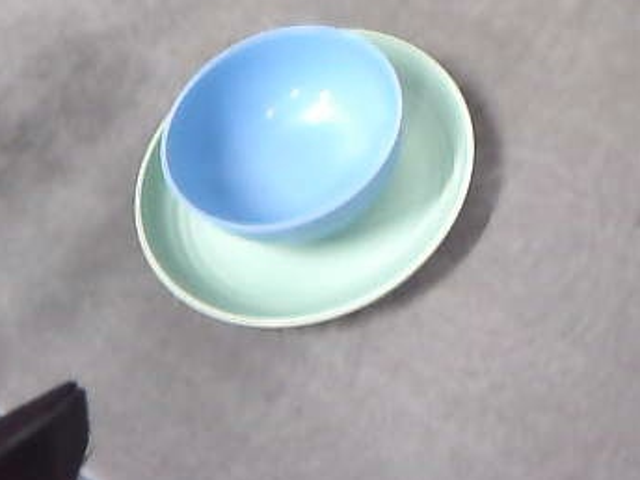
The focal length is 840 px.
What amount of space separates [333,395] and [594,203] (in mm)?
170

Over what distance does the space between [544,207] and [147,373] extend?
0.763ft

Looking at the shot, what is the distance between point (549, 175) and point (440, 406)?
14.1 cm

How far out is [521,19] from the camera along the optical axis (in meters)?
0.508

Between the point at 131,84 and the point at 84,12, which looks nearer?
the point at 131,84

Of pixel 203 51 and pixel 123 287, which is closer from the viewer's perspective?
pixel 123 287

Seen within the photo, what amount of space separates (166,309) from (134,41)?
21.4 centimetres

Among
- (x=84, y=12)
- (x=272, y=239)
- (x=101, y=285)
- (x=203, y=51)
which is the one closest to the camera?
(x=272, y=239)

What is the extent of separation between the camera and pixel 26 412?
11.5 cm

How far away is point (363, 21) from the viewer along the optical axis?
54.6 cm

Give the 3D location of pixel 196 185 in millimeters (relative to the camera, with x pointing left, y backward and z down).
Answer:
(68, -468, -30)

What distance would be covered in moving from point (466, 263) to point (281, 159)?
0.425ft

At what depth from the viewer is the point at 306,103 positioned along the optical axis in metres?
0.498

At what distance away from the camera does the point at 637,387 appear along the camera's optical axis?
388mm

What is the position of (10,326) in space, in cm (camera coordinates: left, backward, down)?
(17.8, -50.8, 5.0)

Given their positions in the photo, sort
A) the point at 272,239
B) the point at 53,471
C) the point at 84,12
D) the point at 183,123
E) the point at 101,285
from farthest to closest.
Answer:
the point at 84,12 > the point at 101,285 > the point at 183,123 > the point at 272,239 > the point at 53,471

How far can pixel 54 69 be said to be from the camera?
602 mm

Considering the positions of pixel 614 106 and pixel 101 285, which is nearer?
pixel 614 106

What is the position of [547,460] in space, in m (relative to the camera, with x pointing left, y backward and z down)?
(-0.105, -0.385, 0.102)

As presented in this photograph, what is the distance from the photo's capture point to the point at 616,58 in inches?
18.70

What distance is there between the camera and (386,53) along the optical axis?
1.676ft

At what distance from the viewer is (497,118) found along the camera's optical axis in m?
0.480

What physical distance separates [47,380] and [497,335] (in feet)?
0.818
